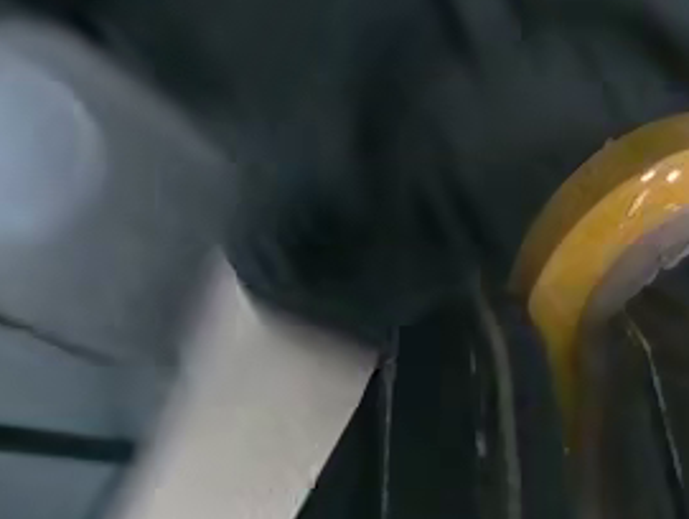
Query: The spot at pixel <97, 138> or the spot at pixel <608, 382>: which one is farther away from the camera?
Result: I think the spot at pixel <97, 138>.
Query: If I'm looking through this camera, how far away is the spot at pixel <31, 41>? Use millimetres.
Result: That's 302mm.
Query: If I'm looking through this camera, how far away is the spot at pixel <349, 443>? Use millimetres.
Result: About 73mm.
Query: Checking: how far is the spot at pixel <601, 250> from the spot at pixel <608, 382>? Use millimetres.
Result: roughly 12mm
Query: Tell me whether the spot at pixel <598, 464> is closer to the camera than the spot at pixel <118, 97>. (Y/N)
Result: Y
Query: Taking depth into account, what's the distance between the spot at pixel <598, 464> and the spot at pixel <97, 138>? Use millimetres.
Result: ~246mm
